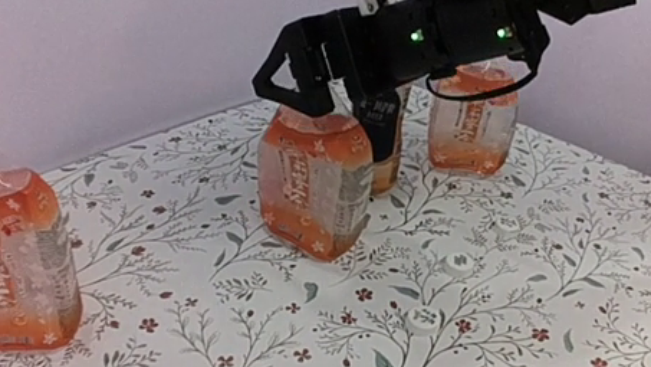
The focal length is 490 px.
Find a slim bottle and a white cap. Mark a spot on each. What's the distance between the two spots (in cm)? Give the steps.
Slim bottle: at (7, 274), depth ≈ 28.0 cm
White cap: at (423, 320), depth ≈ 42.6 cm
Offset in the image plane ≈ 31.8 cm
Depth offset = 42.6 - 28.0 = 14.6 cm
Straight-line distance = √(offset in the image plane² + depth offset²) = √(31.8² + 14.6²) = 35.0 cm
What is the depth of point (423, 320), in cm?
42.6
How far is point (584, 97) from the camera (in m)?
0.861
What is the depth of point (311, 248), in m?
0.472
